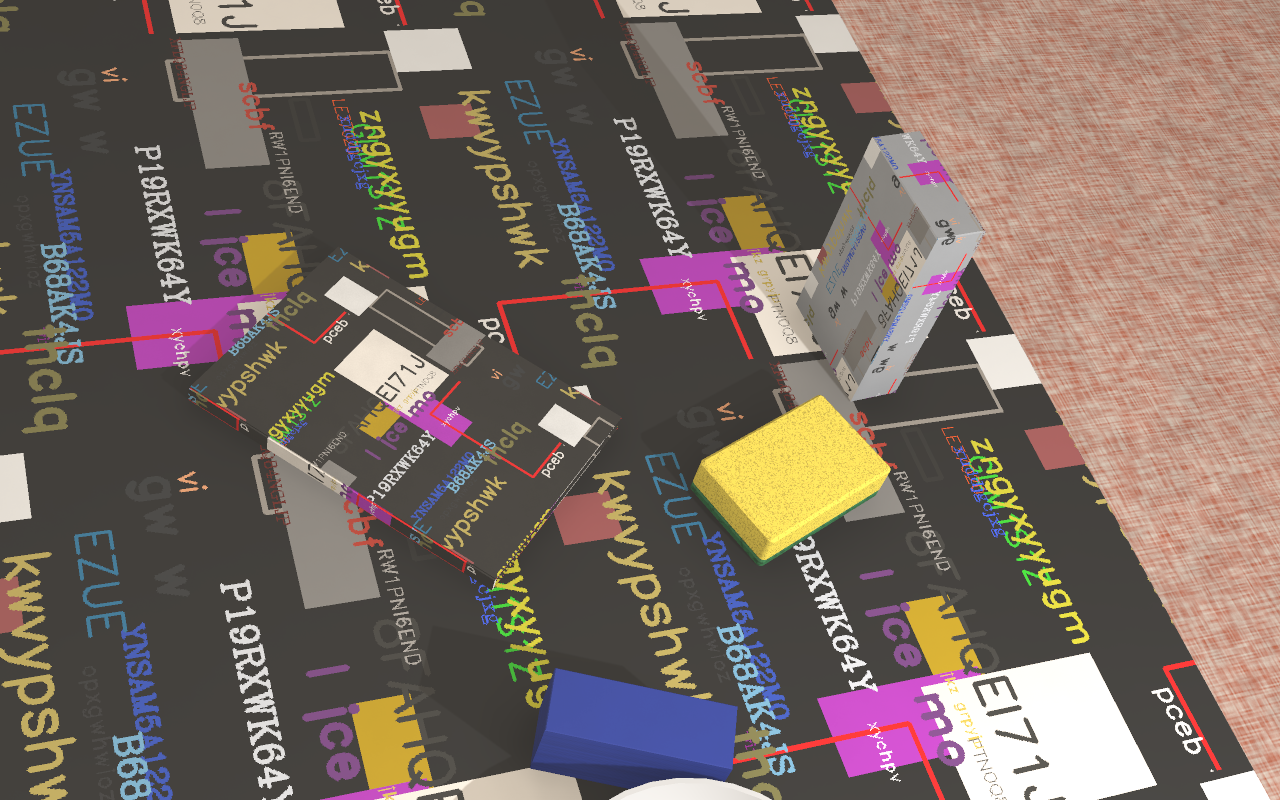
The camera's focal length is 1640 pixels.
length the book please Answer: 22.6 cm.
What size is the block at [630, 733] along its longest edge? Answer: 10.8 cm.
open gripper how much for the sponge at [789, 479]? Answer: 7.6 cm.
